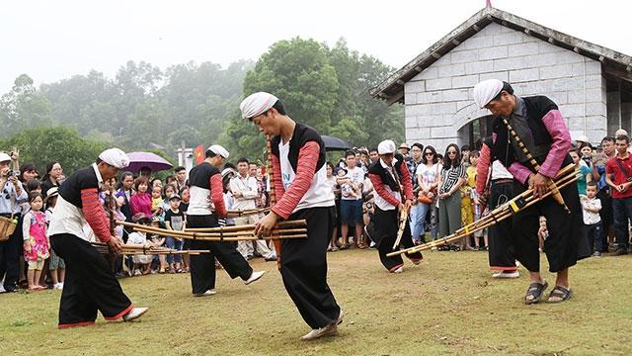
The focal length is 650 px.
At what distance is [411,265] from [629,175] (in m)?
3.69

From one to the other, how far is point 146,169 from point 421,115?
6826mm

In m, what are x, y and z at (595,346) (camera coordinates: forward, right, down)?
(4.72, 2.02, 1.22)

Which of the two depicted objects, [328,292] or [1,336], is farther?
[1,336]

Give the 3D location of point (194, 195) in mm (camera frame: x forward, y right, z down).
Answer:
(9031, -1686, 239)

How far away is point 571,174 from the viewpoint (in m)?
6.46

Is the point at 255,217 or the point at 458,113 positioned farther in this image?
the point at 458,113

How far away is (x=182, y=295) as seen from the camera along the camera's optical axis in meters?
9.08

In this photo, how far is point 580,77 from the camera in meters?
14.6

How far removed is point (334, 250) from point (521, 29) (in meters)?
6.72

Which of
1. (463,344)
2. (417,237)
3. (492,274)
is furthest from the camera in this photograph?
(417,237)

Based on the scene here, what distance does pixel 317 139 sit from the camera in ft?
18.5

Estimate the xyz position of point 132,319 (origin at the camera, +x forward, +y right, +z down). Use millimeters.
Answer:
(7102, -1991, 1540)

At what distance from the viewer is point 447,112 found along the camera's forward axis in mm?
16000

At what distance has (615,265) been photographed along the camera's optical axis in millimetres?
9156

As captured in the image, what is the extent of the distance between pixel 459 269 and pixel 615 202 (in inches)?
117

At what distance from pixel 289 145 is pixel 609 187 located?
7287 mm

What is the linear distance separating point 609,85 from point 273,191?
1308 centimetres

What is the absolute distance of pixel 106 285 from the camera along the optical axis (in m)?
6.86

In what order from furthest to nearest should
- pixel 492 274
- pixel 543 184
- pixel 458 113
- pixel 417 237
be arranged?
pixel 458 113 → pixel 417 237 → pixel 492 274 → pixel 543 184

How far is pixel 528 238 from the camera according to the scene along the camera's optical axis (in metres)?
6.71

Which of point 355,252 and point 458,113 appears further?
point 458,113

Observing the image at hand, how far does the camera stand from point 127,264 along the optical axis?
1210 centimetres
